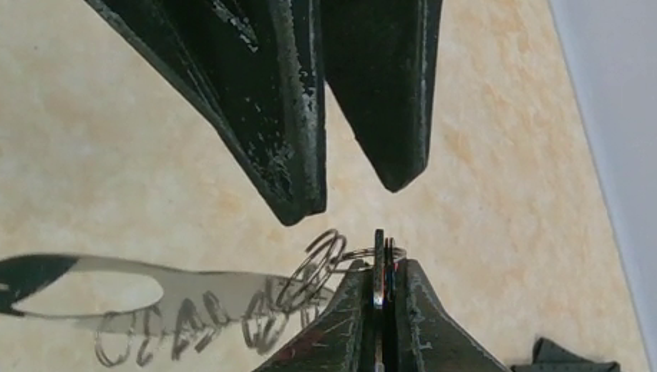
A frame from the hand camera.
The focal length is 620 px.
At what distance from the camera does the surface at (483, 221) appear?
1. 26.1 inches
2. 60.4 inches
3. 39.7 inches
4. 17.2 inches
1
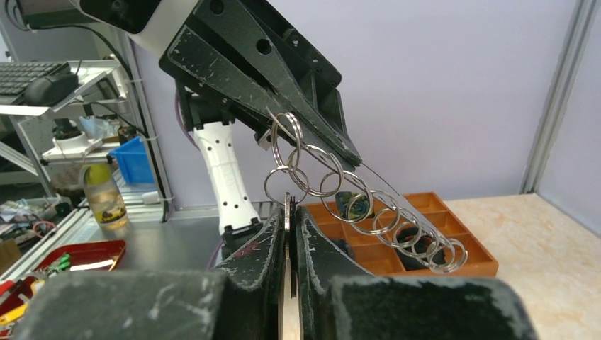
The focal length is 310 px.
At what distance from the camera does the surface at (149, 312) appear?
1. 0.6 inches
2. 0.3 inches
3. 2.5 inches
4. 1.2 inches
4
